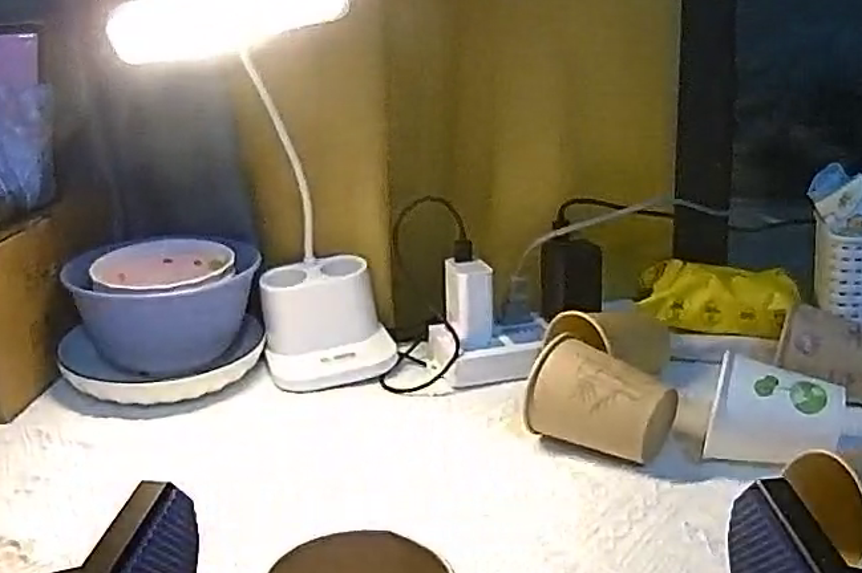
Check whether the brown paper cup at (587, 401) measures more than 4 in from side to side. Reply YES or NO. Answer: NO
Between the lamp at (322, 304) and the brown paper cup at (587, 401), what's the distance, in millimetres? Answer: I'd say 247 mm.
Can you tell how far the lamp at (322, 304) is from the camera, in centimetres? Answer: About 64.4 cm from the camera.
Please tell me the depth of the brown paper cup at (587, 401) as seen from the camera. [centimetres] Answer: Depth: 49.3 cm.
